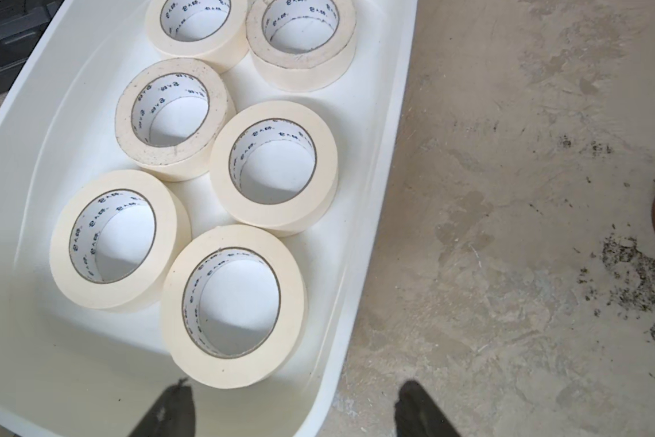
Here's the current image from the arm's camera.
which way to nudge the arm for the tape roll @ (178, 78), left or right
Answer in a sentence.
It's left for the tape roll @ (178, 78).

How far must I push the gripper forward so the fingertips line up with the tape roll @ (178, 78)? Answer in a sentence.
That'd be 13.5 in.

